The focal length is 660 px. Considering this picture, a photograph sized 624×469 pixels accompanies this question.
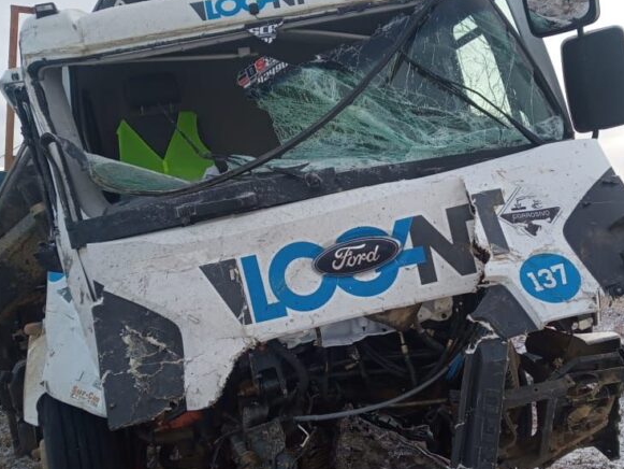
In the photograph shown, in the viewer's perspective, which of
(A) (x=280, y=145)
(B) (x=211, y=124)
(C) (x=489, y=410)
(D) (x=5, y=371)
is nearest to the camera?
(C) (x=489, y=410)

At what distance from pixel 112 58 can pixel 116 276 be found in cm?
103

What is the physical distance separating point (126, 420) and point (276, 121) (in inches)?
62.9

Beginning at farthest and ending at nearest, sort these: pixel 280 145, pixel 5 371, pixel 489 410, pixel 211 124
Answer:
pixel 5 371
pixel 211 124
pixel 280 145
pixel 489 410

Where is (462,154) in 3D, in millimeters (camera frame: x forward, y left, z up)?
(2854, -652, 346)

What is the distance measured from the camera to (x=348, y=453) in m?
4.18

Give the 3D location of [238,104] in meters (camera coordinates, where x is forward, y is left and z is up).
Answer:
(3.76, 0.40, 0.71)

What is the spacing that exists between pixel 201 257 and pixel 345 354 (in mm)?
861

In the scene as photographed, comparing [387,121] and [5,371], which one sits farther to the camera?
[5,371]

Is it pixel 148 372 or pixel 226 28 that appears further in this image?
pixel 226 28

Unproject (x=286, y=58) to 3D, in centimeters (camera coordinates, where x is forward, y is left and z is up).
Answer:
(327, 12, 84)

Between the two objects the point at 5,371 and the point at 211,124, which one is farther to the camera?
the point at 5,371

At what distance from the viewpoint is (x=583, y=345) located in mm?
2982

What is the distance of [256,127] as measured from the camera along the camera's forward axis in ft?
11.9

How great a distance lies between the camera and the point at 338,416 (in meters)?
2.82

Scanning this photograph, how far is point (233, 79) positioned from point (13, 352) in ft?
11.4

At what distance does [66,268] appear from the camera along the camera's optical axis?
9.76ft

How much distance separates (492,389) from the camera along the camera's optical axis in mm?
2367

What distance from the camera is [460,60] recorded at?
3.07 m

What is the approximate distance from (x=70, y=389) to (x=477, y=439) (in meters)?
1.72

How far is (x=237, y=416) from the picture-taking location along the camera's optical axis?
2940 millimetres

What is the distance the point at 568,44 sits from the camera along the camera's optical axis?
10.2 feet

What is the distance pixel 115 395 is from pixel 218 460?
0.87 meters
